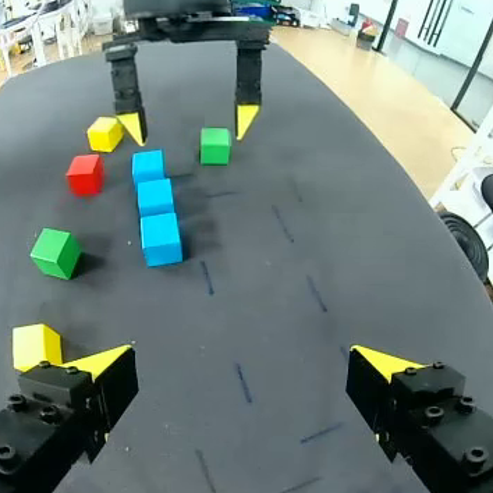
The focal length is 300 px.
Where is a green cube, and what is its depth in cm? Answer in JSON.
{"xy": [56, 249], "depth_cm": 19.8}
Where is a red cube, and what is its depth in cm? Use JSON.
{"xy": [87, 170], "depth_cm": 24.9}
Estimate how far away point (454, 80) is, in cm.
243.2
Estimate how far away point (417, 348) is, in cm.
22.2
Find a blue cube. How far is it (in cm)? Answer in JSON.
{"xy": [162, 243], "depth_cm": 21.6}
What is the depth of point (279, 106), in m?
0.408
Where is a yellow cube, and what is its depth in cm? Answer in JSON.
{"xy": [106, 132], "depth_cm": 28.5}
